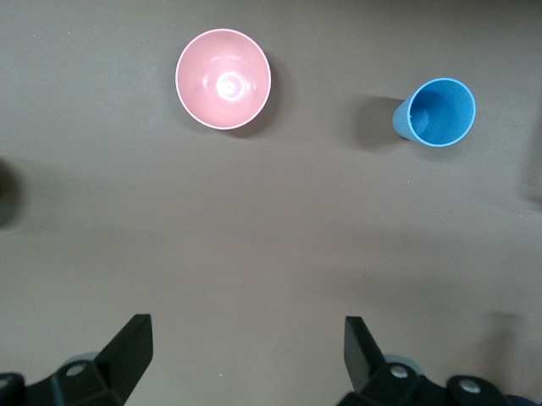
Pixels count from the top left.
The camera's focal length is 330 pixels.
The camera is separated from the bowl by 0.50 m.
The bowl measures 0.13 m across.
